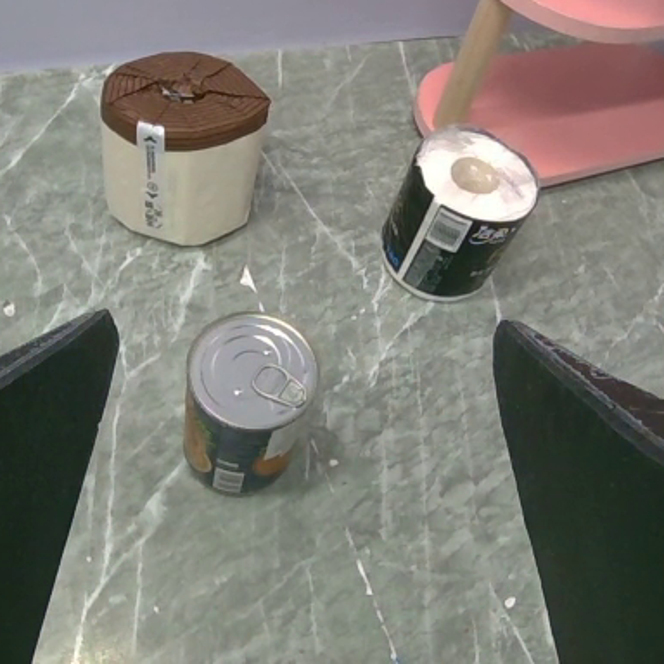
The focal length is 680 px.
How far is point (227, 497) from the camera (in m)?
0.437
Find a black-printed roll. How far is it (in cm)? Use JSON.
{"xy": [466, 197], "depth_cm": 49.8}
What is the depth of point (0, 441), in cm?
10.0
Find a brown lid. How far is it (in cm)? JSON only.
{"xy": [194, 94], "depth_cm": 49.8}
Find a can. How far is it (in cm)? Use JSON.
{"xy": [251, 362], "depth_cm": 38.0}
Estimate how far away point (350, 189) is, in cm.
62.9
